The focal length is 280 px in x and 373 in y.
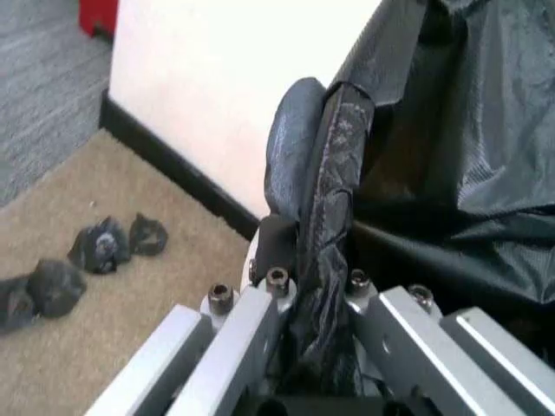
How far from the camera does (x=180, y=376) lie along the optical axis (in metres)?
0.072

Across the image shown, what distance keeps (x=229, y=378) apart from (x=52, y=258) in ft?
1.476

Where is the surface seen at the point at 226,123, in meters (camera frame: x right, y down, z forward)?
(-0.083, -0.110, 0.479)

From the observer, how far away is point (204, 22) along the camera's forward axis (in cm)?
40.9

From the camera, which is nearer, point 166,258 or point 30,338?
point 30,338

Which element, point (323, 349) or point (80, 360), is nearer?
point (323, 349)

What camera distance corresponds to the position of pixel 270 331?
8.4 centimetres

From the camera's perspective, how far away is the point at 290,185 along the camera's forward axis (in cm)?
11.5

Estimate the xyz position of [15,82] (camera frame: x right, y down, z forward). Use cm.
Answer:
(-46.1, -16.9, 49.6)

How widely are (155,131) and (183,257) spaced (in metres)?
0.186

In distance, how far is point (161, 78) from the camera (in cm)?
47.0

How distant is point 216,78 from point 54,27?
0.442m

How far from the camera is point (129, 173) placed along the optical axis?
0.522m

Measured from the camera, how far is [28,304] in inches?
13.87

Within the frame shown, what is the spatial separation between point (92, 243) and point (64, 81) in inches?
11.66

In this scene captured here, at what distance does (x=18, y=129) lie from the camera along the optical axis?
45.9 cm

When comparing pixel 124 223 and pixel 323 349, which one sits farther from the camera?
pixel 124 223
